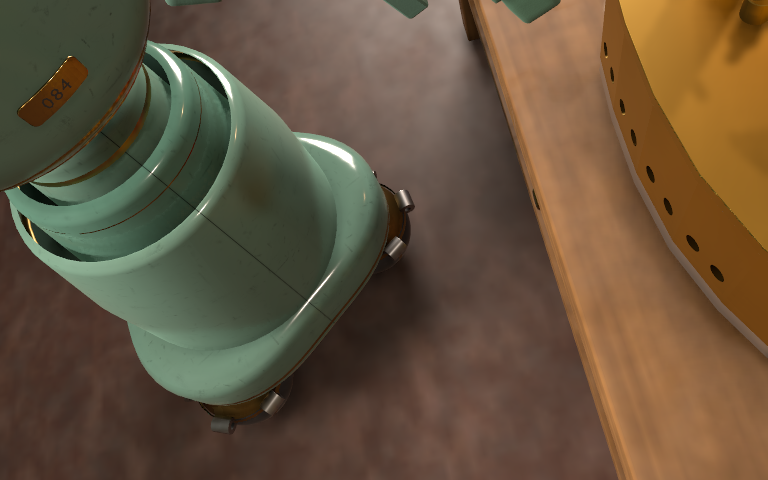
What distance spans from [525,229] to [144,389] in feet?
2.557

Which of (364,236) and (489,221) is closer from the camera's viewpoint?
(364,236)

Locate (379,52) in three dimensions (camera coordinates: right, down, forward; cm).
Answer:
(-1.0, -40.6, 140.4)

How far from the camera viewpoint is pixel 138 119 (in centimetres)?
66.4

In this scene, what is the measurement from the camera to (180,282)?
75.2 cm

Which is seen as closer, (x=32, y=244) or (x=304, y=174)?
(x=32, y=244)

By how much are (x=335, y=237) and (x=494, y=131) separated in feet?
1.523

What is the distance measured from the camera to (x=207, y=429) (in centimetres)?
117.8

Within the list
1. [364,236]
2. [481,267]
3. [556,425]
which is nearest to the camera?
[364,236]

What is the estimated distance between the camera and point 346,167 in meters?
1.009

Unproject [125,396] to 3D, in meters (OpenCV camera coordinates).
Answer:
(-0.496, 0.300, 1.243)

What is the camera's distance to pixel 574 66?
379 mm

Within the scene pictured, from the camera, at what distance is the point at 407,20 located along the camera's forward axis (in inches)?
55.85

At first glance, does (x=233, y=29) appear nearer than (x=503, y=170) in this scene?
No

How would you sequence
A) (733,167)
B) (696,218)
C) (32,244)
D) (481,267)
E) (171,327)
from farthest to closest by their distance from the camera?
(481,267)
(171,327)
(32,244)
(696,218)
(733,167)

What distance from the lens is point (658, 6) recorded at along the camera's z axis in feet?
0.941

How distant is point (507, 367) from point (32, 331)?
3.202 ft

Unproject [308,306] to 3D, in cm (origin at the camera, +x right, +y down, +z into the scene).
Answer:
(-10.9, 9.6, 93.9)

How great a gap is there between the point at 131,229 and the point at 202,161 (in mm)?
105

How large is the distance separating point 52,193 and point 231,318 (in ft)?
0.891

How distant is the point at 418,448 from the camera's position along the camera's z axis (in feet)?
3.534

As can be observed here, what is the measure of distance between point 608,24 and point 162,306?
2.052 ft

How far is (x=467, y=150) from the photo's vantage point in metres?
1.263
